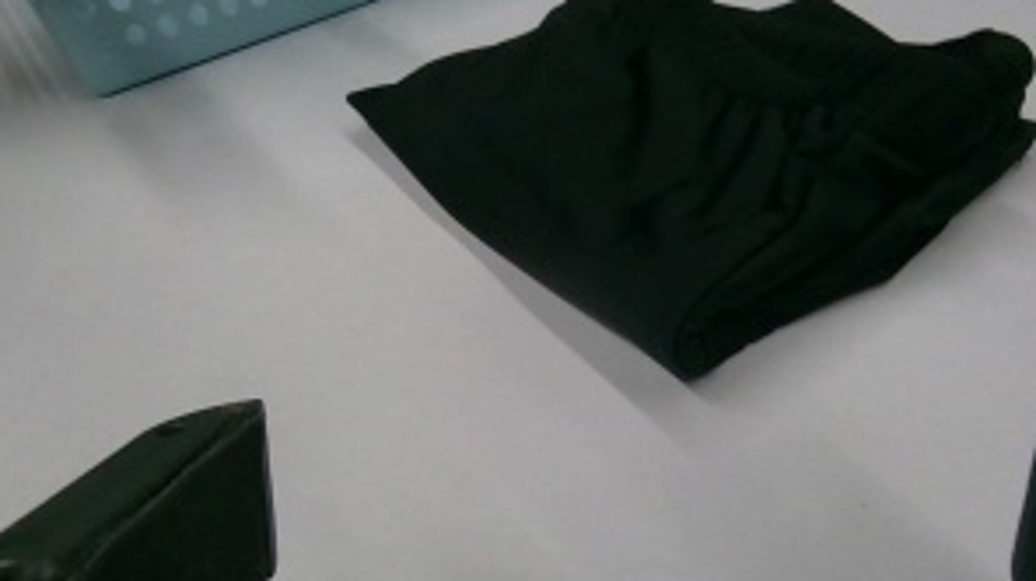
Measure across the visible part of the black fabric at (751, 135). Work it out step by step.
Real size ≈ 17.0 cm
Edges: (497, 248), (987, 32)
Size in pixels = √((987 - 497)² + (248 - 32)²) = 535 px
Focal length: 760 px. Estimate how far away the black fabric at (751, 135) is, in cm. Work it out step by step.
Depth = focal length × real size / size in pixels = 760 × 17.0 / 535 = 24.1 cm
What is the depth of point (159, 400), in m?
0.228
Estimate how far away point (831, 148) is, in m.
0.225
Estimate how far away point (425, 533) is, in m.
0.189
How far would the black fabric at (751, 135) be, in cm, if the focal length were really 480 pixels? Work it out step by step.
Depth = focal length × real size / size in pixels = 480 × 17.0 / 535 = 15.3 cm
